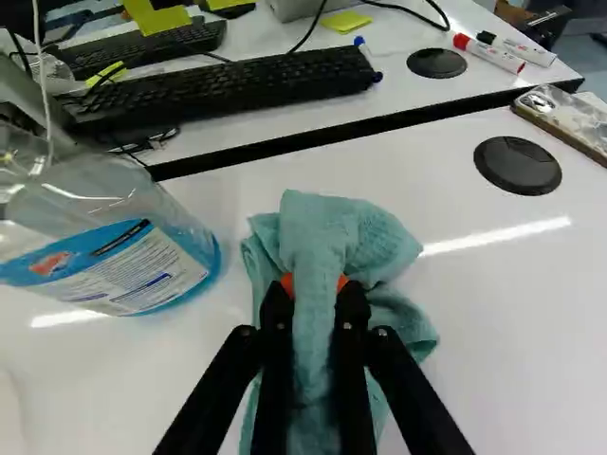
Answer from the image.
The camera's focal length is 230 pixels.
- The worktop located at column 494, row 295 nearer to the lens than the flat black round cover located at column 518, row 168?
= Yes.
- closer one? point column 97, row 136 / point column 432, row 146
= point column 432, row 146
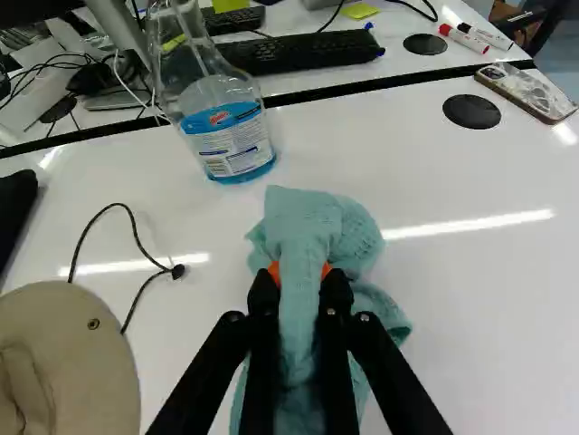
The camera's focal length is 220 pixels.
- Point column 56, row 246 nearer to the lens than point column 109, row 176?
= Yes.
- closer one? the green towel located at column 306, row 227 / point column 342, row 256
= green towel located at column 306, row 227
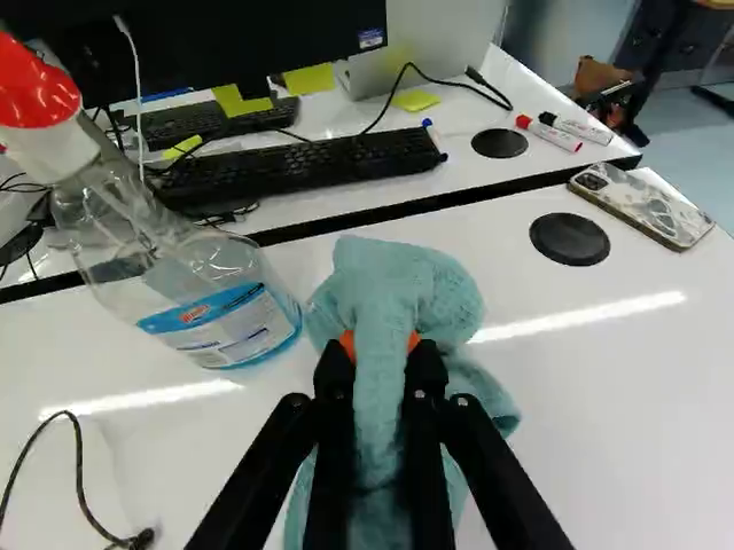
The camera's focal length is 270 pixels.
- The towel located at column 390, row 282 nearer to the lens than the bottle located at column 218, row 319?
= Yes.
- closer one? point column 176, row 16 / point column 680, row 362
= point column 680, row 362
